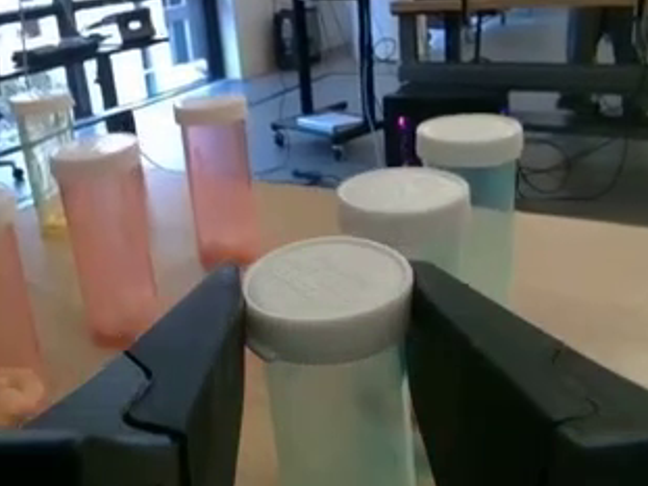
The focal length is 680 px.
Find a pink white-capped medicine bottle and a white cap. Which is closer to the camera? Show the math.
Pink white-capped medicine bottle: pixel (213, 115), depth ≈ 23.4 cm
White cap: pixel (328, 286), depth ≈ 9.8 cm
Depths: 9.8 < 23.4
Closer to the camera: white cap
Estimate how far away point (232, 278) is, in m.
0.10
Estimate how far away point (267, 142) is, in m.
3.83
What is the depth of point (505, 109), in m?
2.67
